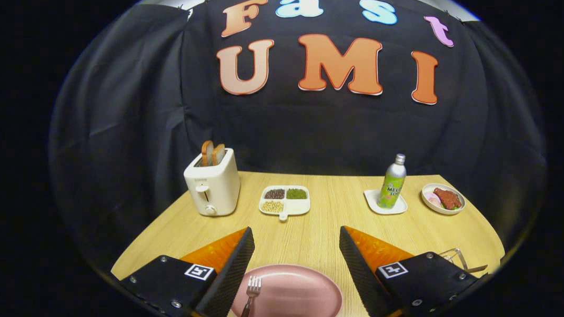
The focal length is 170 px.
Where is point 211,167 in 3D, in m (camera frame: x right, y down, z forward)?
(-0.201, 0.029, 0.463)

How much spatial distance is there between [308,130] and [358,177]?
0.33 m

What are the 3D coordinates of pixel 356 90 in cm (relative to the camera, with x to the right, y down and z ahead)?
(29.8, -32.1, 60.1)

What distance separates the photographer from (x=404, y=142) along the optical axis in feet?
2.12

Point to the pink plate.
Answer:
(298, 300)

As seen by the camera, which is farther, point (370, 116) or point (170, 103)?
point (170, 103)

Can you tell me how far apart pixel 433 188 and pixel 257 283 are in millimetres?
693

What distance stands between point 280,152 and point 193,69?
71.4 centimetres

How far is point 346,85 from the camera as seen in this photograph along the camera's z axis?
23.76 inches

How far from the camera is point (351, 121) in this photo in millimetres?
669

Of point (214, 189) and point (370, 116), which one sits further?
point (370, 116)

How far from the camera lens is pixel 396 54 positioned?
467 mm

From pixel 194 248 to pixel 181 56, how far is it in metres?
1.05

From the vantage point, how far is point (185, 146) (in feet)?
2.89

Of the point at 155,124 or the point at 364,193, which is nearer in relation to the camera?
the point at 364,193

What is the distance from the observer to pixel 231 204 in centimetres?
49.5

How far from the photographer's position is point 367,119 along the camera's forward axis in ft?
2.12

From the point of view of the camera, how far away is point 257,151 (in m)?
0.86
